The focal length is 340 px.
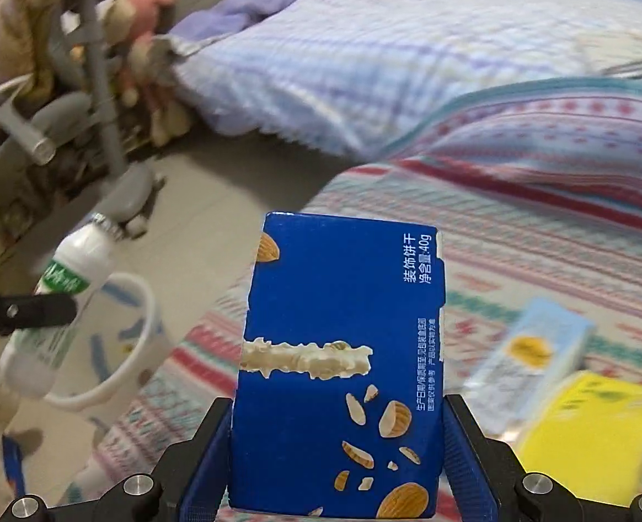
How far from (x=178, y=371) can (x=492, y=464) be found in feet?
0.989

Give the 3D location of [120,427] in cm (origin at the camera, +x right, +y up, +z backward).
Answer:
(-17.9, -14.3, -27.8)

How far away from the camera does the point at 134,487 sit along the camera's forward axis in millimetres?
63

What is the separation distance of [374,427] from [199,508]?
5.3 cm

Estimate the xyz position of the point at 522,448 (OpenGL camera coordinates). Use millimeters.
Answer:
(106, -98, -162)

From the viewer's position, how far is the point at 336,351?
0.349 feet

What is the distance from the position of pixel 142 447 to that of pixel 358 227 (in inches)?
10.41

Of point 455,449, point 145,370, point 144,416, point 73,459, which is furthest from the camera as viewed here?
point 73,459

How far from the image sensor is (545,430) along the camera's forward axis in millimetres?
162

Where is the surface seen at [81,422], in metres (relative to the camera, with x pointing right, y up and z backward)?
(-0.547, -0.353, -0.675)

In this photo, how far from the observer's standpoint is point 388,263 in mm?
116

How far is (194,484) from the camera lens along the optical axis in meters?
0.068

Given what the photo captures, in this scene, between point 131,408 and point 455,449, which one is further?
point 131,408

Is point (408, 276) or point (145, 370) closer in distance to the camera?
point (408, 276)

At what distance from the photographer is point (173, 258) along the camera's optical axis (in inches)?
41.79

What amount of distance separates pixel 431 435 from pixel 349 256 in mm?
59

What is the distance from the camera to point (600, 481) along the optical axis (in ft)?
0.405

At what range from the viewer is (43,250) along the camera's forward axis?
3.514 ft

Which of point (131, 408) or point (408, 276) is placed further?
point (131, 408)

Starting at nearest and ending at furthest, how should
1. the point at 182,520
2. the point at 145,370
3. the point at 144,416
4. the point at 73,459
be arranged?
the point at 182,520 < the point at 144,416 < the point at 145,370 < the point at 73,459

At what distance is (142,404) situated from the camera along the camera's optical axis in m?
0.296

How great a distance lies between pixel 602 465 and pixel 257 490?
0.165 metres
